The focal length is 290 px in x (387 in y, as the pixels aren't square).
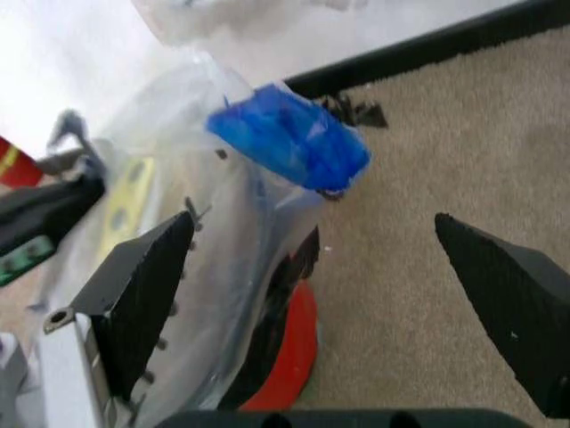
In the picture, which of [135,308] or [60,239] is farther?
[60,239]

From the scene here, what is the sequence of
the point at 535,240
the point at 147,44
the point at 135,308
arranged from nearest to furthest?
the point at 135,308 < the point at 535,240 < the point at 147,44

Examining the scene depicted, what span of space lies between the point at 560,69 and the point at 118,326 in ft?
1.993

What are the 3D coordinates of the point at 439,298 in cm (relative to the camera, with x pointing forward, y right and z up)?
(38.5, 21.2, -8.1)

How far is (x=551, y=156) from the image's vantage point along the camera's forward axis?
15.50 inches

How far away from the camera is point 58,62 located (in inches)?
21.98

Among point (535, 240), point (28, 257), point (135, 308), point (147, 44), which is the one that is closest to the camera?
point (135, 308)

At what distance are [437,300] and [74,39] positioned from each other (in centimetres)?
68.4

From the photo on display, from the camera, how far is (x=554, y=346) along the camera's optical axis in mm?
71

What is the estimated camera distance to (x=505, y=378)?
0.329m

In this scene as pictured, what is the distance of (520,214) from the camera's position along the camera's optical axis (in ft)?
1.259

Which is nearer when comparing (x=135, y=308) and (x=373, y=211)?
(x=135, y=308)

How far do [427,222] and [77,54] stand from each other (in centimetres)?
65.8

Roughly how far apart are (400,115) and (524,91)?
177 mm

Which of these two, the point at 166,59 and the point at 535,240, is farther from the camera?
the point at 166,59

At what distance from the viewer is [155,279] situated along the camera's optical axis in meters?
0.089

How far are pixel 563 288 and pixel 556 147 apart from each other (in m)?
0.452

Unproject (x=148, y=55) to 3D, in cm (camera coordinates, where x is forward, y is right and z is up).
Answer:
(53.2, -24.8, 22.5)

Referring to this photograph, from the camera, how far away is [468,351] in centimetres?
35.0

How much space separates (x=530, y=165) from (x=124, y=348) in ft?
1.688

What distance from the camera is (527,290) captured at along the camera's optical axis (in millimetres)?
78

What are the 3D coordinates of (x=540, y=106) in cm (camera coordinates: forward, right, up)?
(41.9, 38.1, 12.3)

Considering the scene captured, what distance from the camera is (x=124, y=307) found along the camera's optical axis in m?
0.073
